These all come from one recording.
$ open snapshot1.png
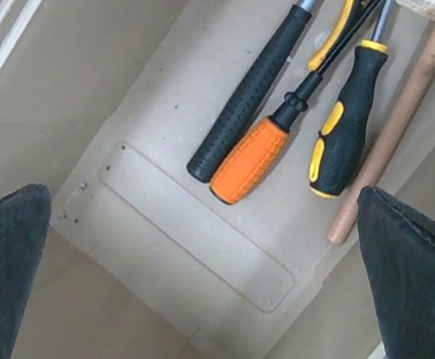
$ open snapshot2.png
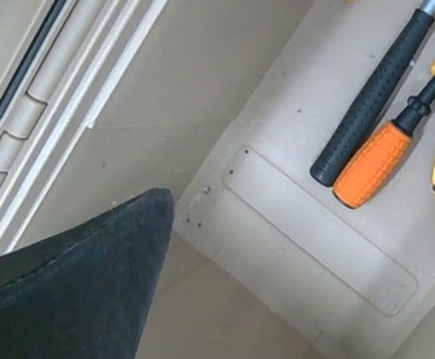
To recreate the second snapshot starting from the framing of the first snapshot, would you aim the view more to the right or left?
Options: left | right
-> left
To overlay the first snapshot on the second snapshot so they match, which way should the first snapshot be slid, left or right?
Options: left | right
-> right
